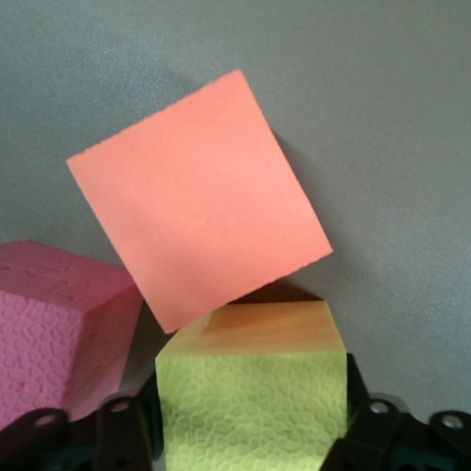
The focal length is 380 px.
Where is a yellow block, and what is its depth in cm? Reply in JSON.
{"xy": [251, 377], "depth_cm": 12.1}
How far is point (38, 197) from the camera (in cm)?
17.5
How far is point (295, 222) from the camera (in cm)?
11.6
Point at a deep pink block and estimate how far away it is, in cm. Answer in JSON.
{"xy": [52, 313], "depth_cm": 11.8}
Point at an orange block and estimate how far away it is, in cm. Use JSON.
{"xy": [198, 201], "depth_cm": 11.5}
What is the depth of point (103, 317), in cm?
13.5
